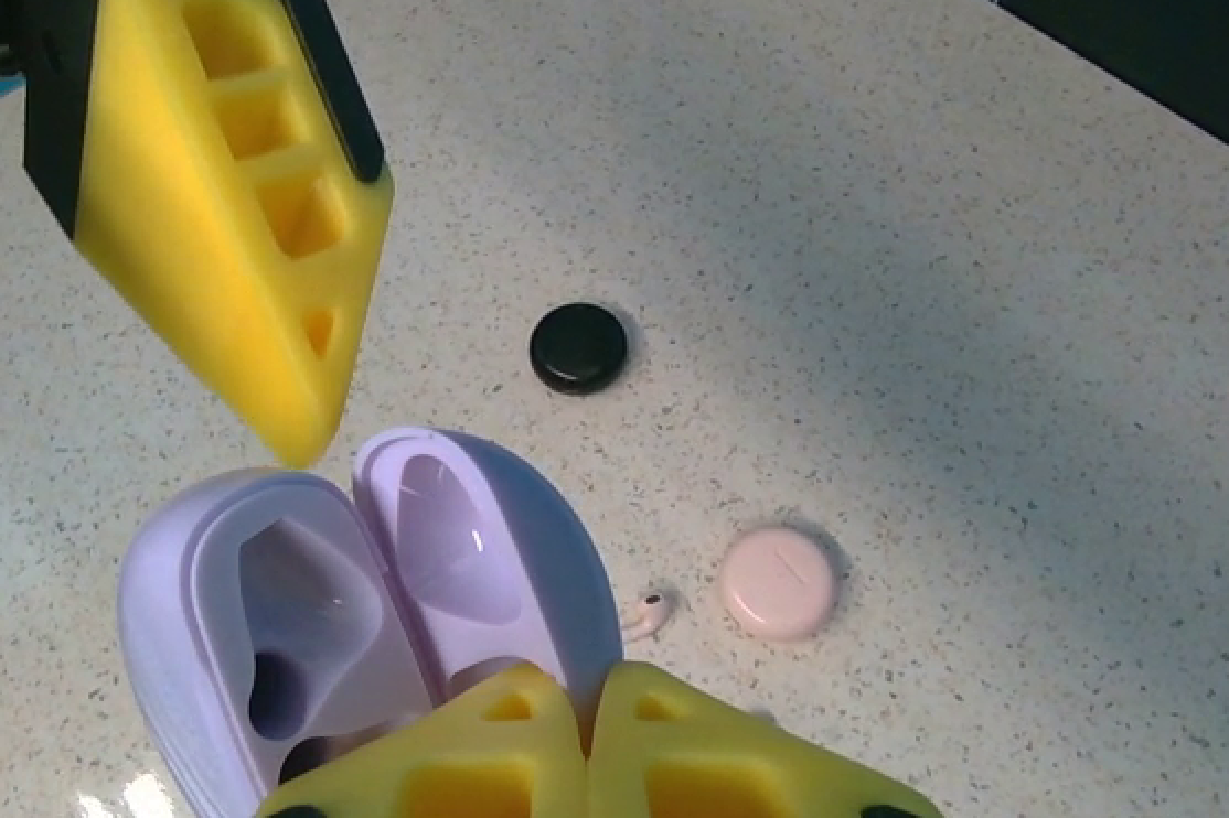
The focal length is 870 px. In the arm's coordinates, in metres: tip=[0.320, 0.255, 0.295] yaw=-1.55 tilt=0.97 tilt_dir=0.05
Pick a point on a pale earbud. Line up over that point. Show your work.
Pale earbud: at (654, 607)
Spot straight below the gripper: (589, 710)
Error right in the picture ≈ 0.017 m
Error up in the picture ≈ 0.085 m
Picture right, in the arm's axes = (cos(yaw), sin(yaw)) = (cos(-1.55), sin(-1.55)) = (0.021, -1.000)
Picture up, in the arm's axes = (-sin(yaw), cos(yaw)) = (1.000, 0.021)
Move = error right × picture right + error up × picture up = 0.017 × (0.021, -1.000) + 0.085 × (1.000, 0.021) = (0.085, -0.015) m
Target = tip + move = (0.320, 0.255) + (0.085, -0.015) = (0.405, 0.240) m
Length of the move = √(0.085² + (-0.015)²) = 0.086 m
Lined up before moving (within 0.02 m)? 0.086 ≥ 0.02, so no
